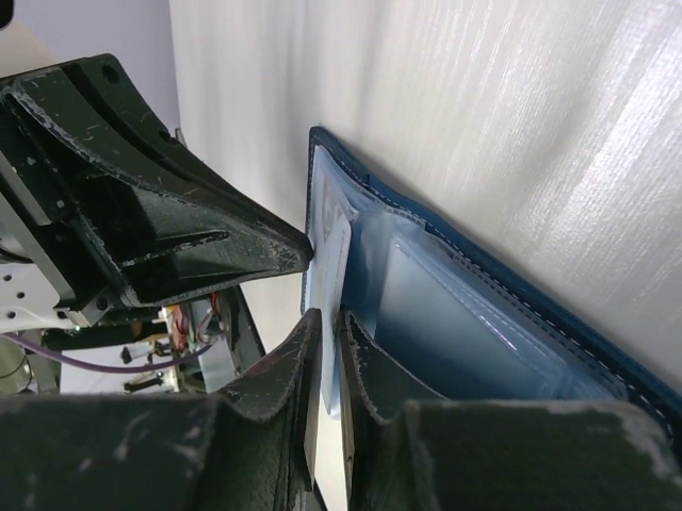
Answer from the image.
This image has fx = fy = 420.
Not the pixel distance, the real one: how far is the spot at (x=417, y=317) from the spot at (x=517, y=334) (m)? 0.032
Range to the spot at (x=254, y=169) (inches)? 11.2
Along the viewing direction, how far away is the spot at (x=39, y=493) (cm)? 2.9
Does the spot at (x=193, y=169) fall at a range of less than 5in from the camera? no
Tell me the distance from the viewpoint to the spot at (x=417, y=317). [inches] 4.5
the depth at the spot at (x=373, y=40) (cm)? 12.8
